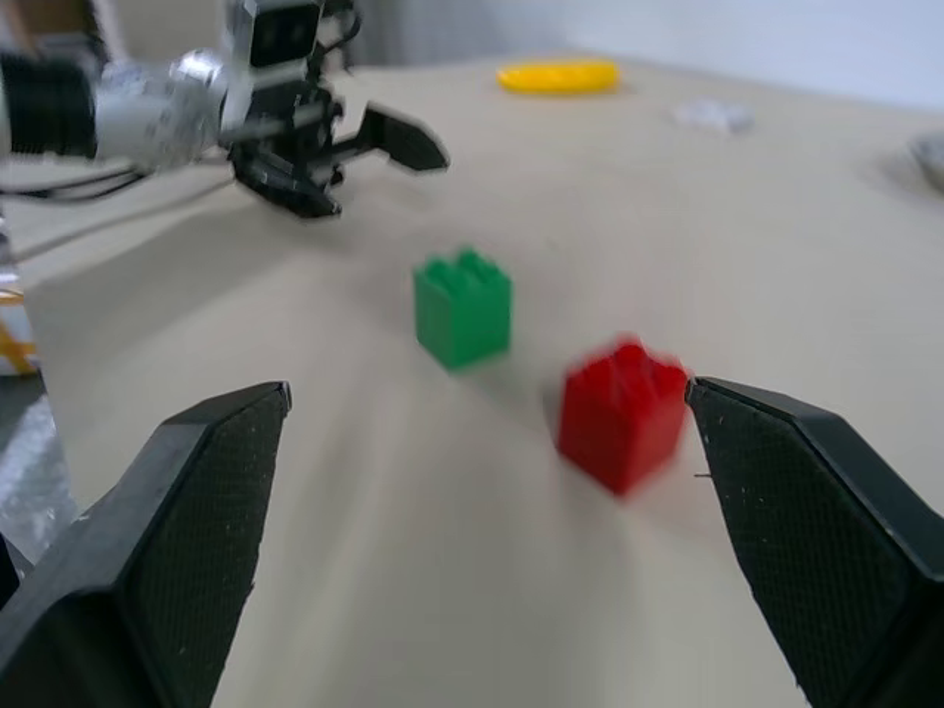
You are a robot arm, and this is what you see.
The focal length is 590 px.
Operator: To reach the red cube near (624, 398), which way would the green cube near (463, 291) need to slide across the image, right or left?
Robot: right
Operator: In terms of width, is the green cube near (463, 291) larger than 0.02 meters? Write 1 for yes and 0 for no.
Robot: 1
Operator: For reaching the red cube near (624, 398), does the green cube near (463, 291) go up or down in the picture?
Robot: down
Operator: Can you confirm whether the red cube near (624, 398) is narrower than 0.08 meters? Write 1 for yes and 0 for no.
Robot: 1
